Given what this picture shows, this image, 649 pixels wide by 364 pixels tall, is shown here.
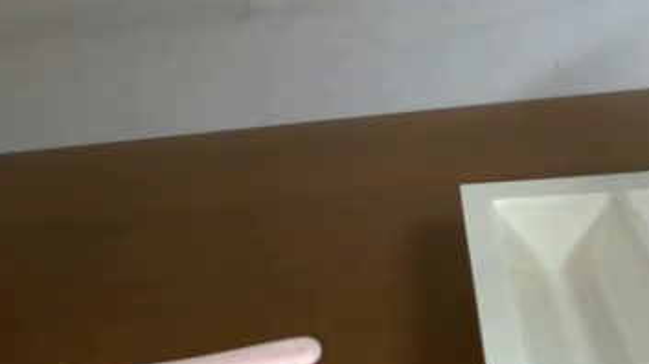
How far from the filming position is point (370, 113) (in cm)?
60.8

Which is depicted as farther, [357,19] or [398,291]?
[357,19]

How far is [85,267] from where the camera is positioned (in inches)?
17.56

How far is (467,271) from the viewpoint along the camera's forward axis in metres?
0.373

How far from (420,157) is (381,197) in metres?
0.071

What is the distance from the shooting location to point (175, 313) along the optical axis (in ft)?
1.259

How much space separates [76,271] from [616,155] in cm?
42.4

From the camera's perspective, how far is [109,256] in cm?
45.3

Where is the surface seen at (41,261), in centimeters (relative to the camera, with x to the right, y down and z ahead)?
(-21.2, 6.0, 46.4)

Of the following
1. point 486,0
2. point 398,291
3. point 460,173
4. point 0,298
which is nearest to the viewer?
point 398,291

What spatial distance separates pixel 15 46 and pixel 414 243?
451 mm

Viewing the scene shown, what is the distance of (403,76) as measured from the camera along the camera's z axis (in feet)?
1.926

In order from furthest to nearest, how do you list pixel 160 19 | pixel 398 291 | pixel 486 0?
pixel 160 19 → pixel 486 0 → pixel 398 291

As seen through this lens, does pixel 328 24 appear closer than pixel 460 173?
No

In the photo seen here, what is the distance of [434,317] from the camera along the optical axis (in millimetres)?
341

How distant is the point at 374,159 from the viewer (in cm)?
52.5

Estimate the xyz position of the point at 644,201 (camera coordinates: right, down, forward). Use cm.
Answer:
(18.9, 1.1, 33.7)

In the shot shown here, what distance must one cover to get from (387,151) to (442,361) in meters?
0.256

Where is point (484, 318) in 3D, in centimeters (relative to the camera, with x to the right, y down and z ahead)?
(7.3, 6.2, 26.4)

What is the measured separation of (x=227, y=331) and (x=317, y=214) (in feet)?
0.426

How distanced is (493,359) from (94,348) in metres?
0.244

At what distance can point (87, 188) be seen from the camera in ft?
1.840

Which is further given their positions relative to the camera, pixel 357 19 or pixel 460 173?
pixel 357 19
